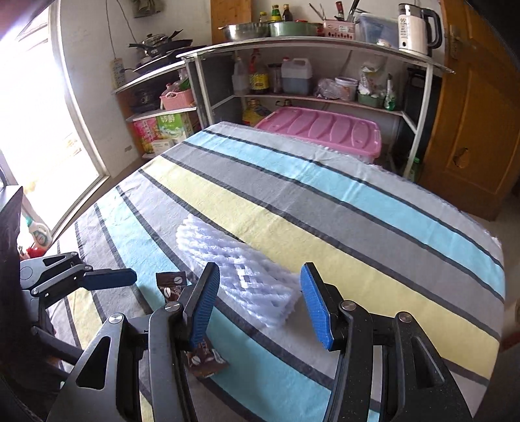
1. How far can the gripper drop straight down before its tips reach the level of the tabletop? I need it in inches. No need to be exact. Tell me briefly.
The fingertips are 1 inch off the tabletop.
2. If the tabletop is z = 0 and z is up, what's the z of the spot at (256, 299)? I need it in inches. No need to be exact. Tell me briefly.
Measured up from the tabletop, the spot at (256, 299) is at 1 inch.
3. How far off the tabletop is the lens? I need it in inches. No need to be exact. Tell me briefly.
The camera is 6 inches above the tabletop.
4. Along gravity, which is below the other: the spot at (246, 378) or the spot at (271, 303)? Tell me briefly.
Of the spot at (246, 378) and the spot at (271, 303), the spot at (246, 378) is lower.
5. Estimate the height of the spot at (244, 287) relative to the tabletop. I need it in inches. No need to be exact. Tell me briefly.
Relative to the tabletop, the height of the spot at (244, 287) is 1 inch.
